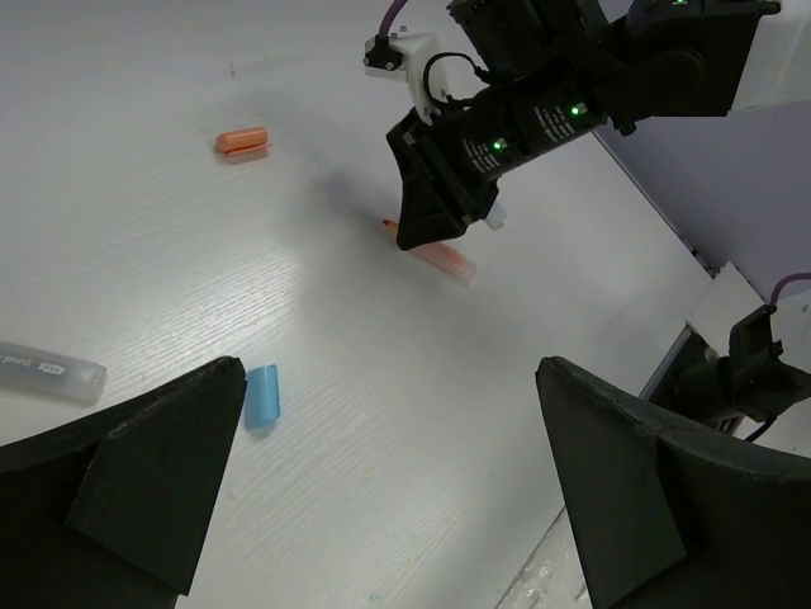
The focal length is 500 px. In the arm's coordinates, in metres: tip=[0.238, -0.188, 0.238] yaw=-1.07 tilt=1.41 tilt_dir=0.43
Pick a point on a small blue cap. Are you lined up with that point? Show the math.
Small blue cap: pixel (262, 412)
Spot straight below the gripper: (257, 488)
Gap right in the picture: about -0.006 m
Gap up in the picture: about 0.047 m
Picture right, in the arm's axes = (cos(yaw), sin(yaw)) = (cos(-1.07), sin(-1.07)) = (0.480, -0.877)
Picture up, in the arm's axes = (-sin(yaw), cos(yaw)) = (0.877, 0.480)
Move = gap right * picture right + gap up * picture up = -0.006 * (0.480, -0.877) + 0.047 * (0.877, 0.480) = (0.038, 0.028) m
New position = tip + move = (0.238, -0.188) + (0.038, 0.028) = (0.276, -0.160) m
Length of the move = sqrt(0.038^2 + 0.028^2) = 0.047 m
Lined up (within 0.02 m)? 0.047 >= 0.02, so no
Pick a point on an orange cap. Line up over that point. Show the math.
Orange cap: pixel (246, 140)
Spot straight below the gripper: (257, 488)
Gap right in the picture: about -0.054 m
Gap up in the picture: about 0.277 m
Picture right, in the arm's axes = (cos(yaw), sin(yaw)) = (cos(-1.07), sin(-1.07)) = (0.480, -0.877)
Picture up, in the arm's axes = (-sin(yaw), cos(yaw)) = (0.877, 0.480)
Move = gap right * picture right + gap up * picture up = -0.054 * (0.480, -0.877) + 0.277 * (0.877, 0.480) = (0.217, 0.180) m
New position = tip + move = (0.238, -0.188) + (0.217, 0.180) = (0.455, -0.008) m
Length of the move = sqrt(0.217^2 + 0.180^2) = 0.282 m
Already lined up (within 0.02 m)? 0.282 >= 0.02, so no
